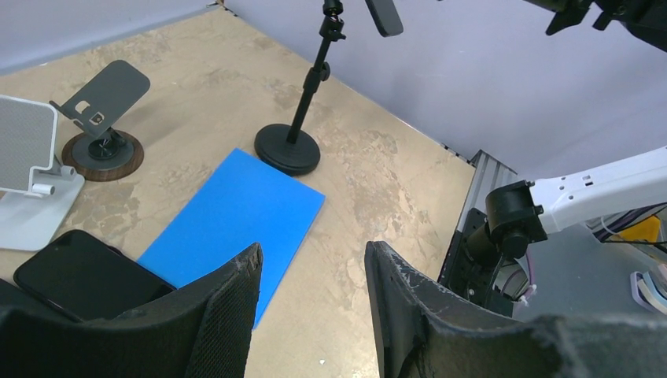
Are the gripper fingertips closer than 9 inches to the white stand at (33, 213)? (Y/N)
N
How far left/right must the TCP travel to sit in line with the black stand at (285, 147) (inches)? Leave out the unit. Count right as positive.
-3.1
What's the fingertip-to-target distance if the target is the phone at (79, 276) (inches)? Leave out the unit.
13.7
